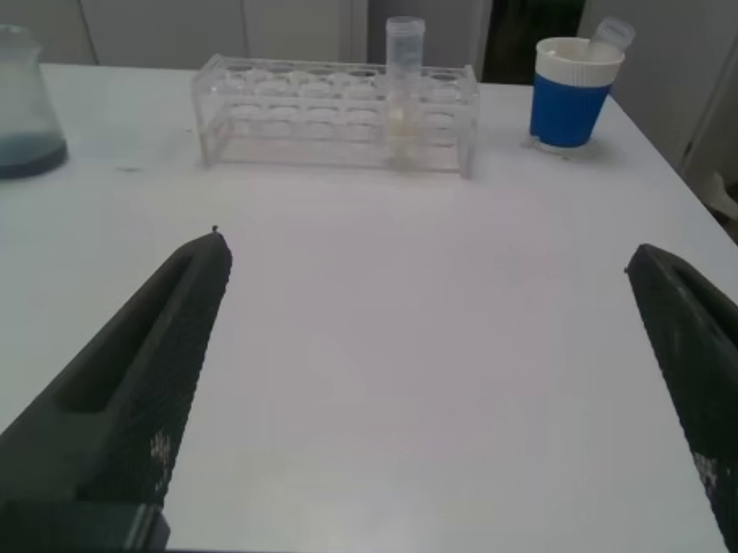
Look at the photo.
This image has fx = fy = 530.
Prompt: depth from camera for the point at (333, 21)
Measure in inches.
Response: 41.1

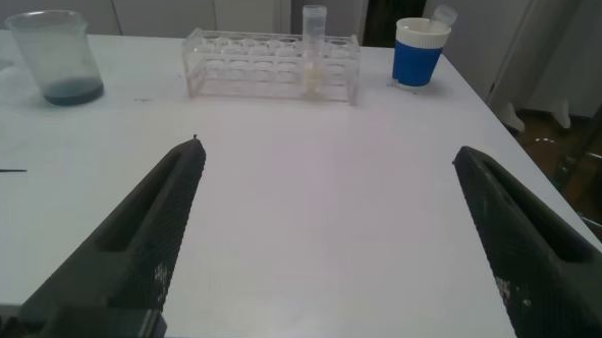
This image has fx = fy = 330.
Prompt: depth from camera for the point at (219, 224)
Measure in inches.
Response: 11.5

